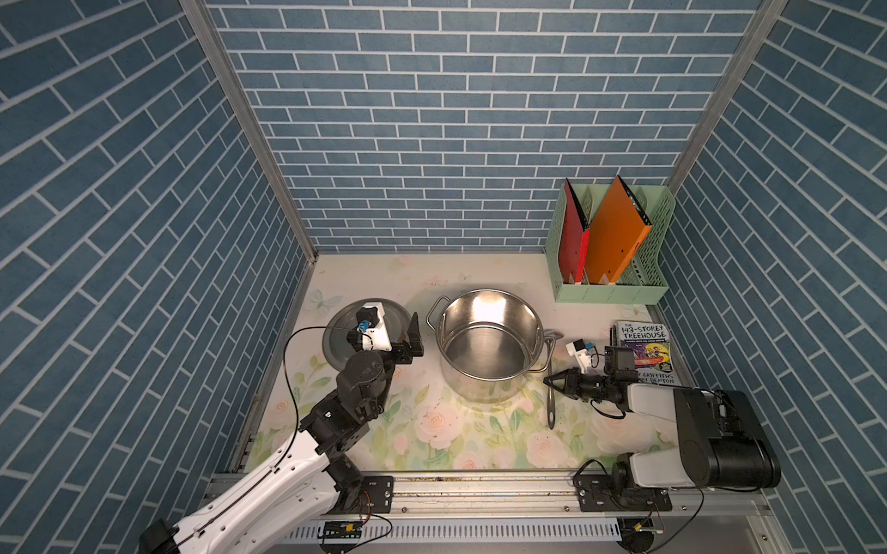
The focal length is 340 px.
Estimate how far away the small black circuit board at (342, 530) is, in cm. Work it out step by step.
Physical size ≈ 8.1 cm
Edges: (323, 530), (361, 530)
Size in pixels = 361 − 323 = 38 px
Distance from the camera = focal length × physical size ÷ size in pixels = 340 × 8.1 ÷ 38 = 72.5 cm
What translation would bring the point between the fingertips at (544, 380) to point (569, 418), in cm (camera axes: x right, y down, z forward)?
5.6, 8.8, -3.0
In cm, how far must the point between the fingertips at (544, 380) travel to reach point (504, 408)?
13.0
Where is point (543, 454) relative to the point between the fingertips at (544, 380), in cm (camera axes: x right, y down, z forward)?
-2.4, 15.3, -8.4
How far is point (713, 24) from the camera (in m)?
0.750
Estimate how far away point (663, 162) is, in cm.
100.6
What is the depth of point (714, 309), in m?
0.889
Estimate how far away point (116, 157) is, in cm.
55.1
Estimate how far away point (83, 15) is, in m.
0.502
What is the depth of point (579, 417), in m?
0.867
